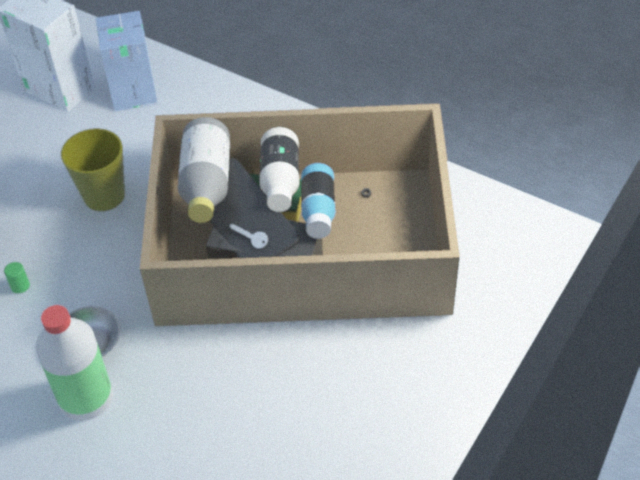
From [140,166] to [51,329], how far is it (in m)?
0.430

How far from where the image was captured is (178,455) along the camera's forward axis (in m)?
1.256

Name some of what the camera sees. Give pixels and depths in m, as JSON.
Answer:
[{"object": "box", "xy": [48, 50], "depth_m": 1.531}]

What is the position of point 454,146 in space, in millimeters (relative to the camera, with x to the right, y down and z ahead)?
(343, -238, 2750)

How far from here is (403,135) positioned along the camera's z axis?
147.0 cm

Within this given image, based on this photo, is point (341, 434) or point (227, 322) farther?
point (227, 322)

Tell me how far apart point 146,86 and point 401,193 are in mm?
416

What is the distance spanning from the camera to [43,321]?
3.851 ft

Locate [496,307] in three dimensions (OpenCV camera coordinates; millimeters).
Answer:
(225, 86, 1374)

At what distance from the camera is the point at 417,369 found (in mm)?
1320

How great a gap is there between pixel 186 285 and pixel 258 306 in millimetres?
97

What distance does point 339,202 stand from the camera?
1.490m

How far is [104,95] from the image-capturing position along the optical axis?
5.396 feet

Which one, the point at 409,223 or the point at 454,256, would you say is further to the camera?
the point at 409,223

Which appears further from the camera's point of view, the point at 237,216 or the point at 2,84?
the point at 2,84

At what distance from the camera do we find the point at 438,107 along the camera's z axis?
143.5cm

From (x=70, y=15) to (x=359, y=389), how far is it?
68.3cm

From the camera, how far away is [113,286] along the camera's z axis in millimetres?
1414
